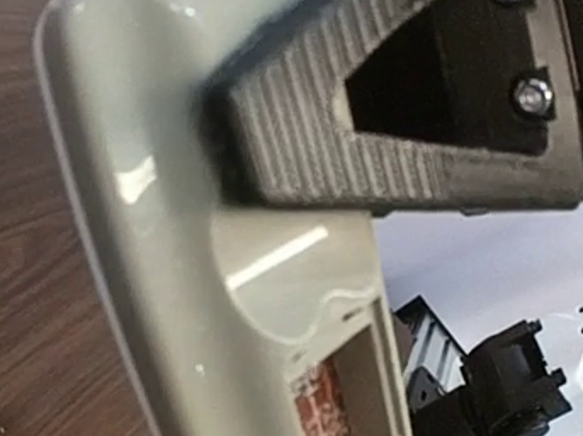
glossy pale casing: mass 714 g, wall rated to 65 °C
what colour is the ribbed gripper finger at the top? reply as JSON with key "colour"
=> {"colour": "black"}
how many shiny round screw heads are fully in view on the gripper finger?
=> just one
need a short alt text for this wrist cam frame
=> A ribbed gripper finger over a glossy pale casing with a rectangular opening, beside a dark wood-grain surface.
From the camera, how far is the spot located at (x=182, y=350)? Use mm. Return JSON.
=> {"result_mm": 68}
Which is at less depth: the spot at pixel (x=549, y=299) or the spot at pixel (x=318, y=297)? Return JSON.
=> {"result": "spot at pixel (x=318, y=297)"}
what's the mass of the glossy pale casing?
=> 714 g
